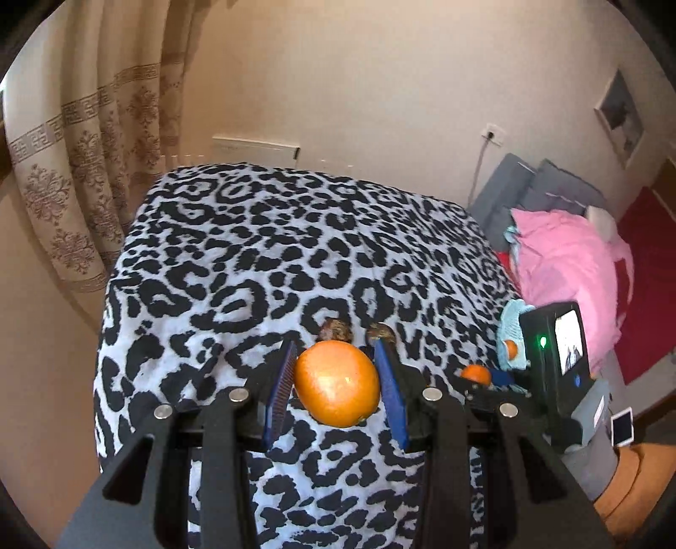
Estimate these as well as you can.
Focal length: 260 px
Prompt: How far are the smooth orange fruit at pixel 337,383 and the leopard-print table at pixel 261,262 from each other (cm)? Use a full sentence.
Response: The smooth orange fruit at pixel 337,383 and the leopard-print table at pixel 261,262 sit about 26.9 centimeters from each other.

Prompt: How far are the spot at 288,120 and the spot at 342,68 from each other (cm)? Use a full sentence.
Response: The spot at 288,120 and the spot at 342,68 sit about 33.6 centimeters from each other.

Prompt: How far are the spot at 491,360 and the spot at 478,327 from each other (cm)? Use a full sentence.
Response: The spot at 491,360 and the spot at 478,327 sit about 6.6 centimeters from each other.

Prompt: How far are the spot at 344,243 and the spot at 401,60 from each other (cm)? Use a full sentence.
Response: The spot at 344,243 and the spot at 401,60 sit about 98.5 centimeters from each other.

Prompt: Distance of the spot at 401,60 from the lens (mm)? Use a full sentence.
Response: The distance between the lens and the spot at 401,60 is 787 millimeters.

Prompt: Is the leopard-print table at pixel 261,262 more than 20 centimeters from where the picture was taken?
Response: Yes.

